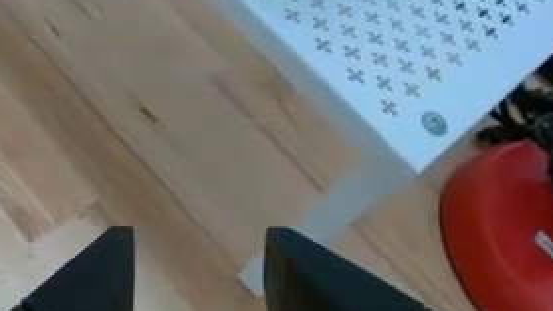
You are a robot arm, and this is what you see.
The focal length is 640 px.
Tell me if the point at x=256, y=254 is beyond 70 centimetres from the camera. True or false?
false
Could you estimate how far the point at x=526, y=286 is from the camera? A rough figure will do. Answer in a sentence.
The camera depth at the point at x=526, y=286 is 38 centimetres.
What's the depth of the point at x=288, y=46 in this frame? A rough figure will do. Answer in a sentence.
Judging by eye, the point at x=288, y=46 is 24 centimetres from the camera.
